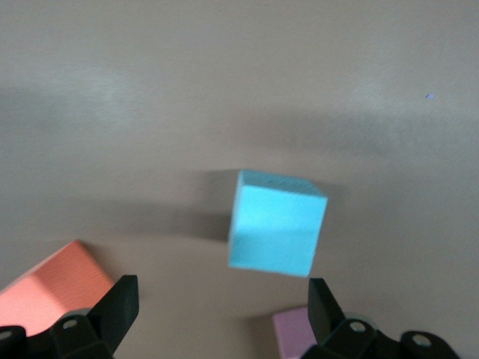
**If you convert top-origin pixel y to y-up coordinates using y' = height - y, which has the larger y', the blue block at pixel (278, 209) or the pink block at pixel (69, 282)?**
the blue block

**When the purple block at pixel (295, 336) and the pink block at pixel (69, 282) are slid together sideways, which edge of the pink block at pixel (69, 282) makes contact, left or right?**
right

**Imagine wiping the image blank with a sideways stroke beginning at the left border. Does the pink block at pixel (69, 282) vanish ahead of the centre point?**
yes

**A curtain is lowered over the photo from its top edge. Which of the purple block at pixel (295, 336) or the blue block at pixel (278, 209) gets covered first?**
the blue block

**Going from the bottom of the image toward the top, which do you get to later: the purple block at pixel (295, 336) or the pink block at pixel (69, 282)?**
the pink block

